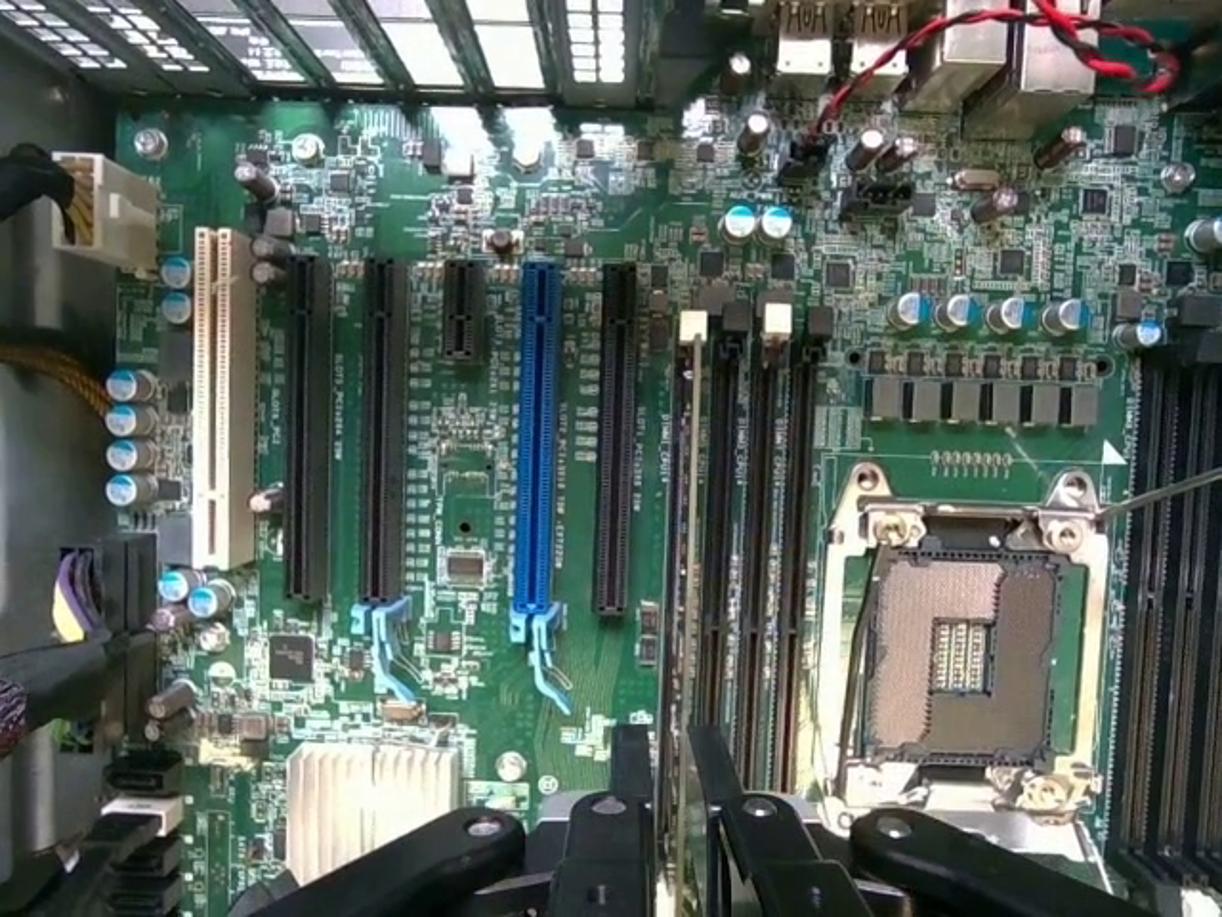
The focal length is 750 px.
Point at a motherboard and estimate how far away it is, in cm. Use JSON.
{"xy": [541, 428], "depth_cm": 19.4}
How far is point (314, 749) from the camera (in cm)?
20.3
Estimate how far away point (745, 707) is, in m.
0.203
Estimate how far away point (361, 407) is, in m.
0.200
